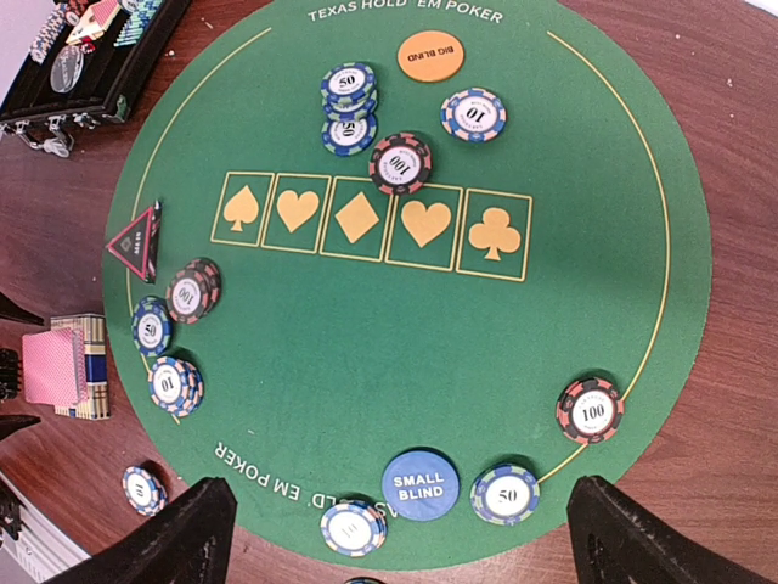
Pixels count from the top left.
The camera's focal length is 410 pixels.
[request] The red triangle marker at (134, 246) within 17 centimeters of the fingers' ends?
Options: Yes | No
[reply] No
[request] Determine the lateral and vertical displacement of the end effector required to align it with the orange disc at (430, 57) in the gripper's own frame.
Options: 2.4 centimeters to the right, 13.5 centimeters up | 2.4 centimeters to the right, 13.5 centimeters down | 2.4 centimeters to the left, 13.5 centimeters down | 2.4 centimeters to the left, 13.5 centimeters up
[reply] 2.4 centimeters to the right, 13.5 centimeters up
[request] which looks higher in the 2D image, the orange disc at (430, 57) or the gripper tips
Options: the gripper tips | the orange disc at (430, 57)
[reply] the orange disc at (430, 57)
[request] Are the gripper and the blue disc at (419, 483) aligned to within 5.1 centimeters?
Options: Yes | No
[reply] No
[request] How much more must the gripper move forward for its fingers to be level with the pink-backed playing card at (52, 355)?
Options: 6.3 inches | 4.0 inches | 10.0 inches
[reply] 6.3 inches
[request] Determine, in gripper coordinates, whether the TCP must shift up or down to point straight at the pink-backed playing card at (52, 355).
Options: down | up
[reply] down
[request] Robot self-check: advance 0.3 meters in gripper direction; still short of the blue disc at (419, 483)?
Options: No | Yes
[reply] No
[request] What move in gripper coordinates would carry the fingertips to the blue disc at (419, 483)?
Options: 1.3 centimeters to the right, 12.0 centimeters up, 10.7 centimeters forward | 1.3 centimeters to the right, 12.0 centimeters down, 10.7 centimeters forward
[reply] 1.3 centimeters to the right, 12.0 centimeters down, 10.7 centimeters forward
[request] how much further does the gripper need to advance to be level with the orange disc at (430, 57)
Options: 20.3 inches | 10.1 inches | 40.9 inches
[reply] 10.1 inches
